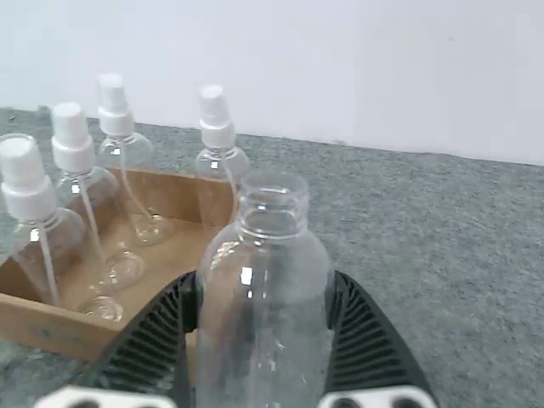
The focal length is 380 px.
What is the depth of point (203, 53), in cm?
44.9
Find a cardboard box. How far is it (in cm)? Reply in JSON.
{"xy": [32, 323], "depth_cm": 24.2}
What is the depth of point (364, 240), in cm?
34.0
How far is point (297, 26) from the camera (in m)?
0.41
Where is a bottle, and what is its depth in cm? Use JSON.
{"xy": [265, 278], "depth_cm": 11.3}
